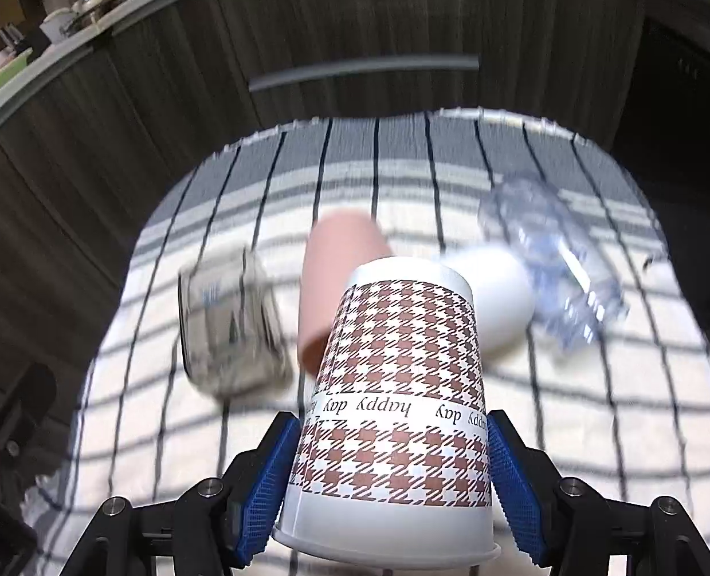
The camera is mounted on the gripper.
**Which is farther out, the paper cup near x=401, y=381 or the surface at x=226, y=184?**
surface at x=226, y=184

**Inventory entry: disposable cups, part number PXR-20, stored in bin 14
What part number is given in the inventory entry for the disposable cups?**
PXR-20

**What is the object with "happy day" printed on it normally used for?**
Holding drinks

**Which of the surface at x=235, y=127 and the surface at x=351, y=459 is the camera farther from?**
surface at x=235, y=127

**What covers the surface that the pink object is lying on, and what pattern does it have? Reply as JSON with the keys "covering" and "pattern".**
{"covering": "cloth", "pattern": "checked"}

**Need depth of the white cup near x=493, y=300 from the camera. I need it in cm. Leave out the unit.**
18.5

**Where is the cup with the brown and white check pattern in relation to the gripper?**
The patterned cup is between the gripper's two fingers.

